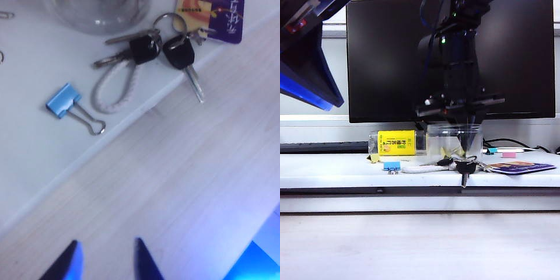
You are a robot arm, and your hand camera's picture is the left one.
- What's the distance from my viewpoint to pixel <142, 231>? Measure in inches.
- 9.7 in.
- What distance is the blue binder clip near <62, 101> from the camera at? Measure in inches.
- 8.2 in.
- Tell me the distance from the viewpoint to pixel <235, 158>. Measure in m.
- 0.286 m.
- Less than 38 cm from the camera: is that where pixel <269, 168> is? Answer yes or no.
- Yes.
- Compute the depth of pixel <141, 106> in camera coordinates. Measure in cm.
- 22.5 cm.
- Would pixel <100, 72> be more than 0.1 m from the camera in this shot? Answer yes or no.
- Yes.
